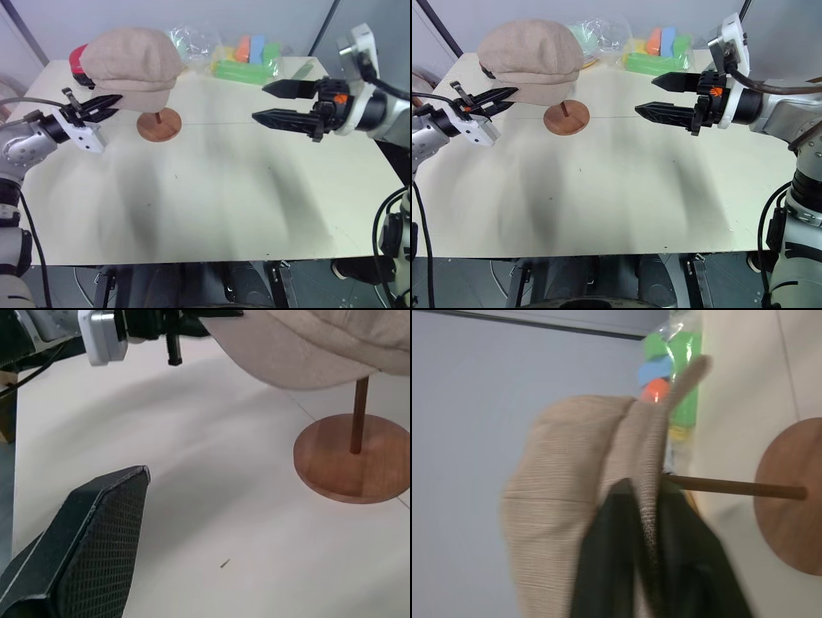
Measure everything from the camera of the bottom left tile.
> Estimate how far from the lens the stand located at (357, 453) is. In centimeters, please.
approximately 42.0 centimeters
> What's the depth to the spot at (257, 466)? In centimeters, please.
approximately 45.1 centimeters
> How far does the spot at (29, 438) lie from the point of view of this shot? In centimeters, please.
approximately 58.6 centimeters
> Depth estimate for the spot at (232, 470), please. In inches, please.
approximately 17.9 inches
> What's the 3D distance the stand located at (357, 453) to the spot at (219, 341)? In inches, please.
approximately 8.0 inches
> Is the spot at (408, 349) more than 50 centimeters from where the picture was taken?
no
